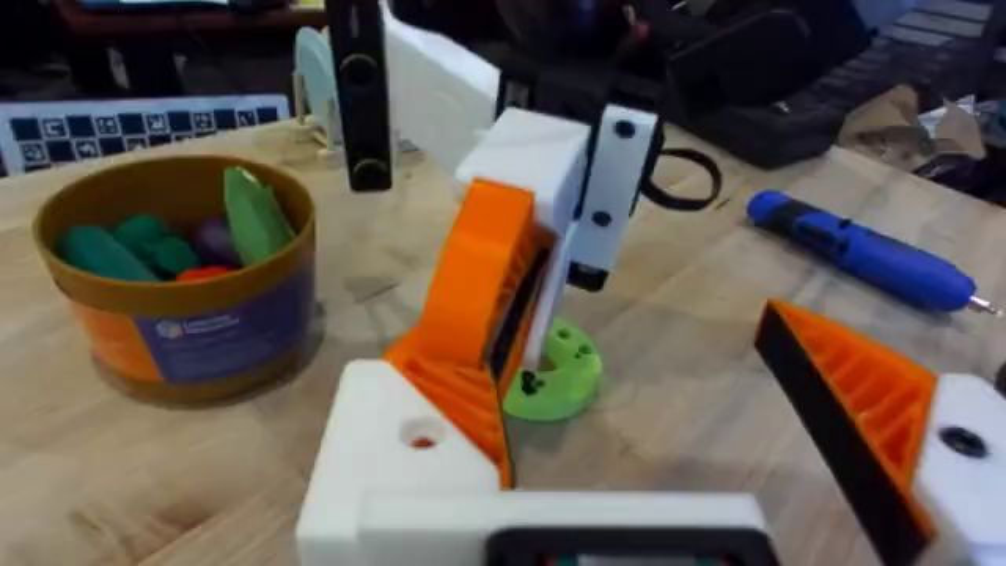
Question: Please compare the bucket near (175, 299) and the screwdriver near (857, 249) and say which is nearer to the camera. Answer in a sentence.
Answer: Of the bucket near (175, 299) and the screwdriver near (857, 249), the lower depth value goes to the bucket.

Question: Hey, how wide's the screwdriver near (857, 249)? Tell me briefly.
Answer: The screwdriver near (857, 249) has a width of 4.6 cm.

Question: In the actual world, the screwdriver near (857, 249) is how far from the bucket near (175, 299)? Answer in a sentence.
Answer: The distance separating the screwdriver near (857, 249) and the bucket near (175, 299) is roughly 55.6 cm.

